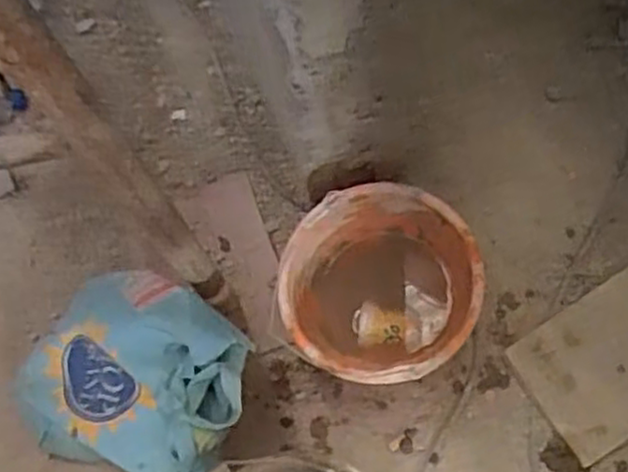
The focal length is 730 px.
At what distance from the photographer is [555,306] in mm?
1035

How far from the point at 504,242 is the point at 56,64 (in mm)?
724

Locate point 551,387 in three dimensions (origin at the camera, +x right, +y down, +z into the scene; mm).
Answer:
(320, 203, 946)

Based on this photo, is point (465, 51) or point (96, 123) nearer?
point (96, 123)

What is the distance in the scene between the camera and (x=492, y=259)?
1068 millimetres

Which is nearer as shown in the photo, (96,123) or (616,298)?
(96,123)

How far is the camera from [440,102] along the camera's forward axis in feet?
3.95

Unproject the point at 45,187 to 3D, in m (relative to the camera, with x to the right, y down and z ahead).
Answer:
(-0.405, -0.070, 1.169)

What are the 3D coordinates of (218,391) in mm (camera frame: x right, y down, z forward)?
(-112, 188, 879)

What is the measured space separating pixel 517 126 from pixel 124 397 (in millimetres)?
733

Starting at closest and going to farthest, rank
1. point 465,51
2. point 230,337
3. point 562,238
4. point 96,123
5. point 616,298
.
point 96,123 → point 230,337 → point 616,298 → point 562,238 → point 465,51

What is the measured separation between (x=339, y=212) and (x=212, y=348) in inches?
9.36

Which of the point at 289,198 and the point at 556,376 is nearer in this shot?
the point at 556,376

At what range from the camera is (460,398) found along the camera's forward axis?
3.251ft

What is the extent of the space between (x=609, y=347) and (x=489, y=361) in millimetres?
165

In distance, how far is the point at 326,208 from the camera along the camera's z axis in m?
0.94

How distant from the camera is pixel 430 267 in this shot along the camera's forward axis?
1075 millimetres

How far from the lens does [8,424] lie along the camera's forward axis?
1046 millimetres

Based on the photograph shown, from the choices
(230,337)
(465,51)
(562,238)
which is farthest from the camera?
(465,51)

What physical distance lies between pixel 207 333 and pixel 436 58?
2.046 ft

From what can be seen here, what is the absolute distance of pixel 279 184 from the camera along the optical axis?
3.690 ft

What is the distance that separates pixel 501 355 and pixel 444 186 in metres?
0.29

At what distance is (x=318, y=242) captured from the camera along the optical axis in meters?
0.97
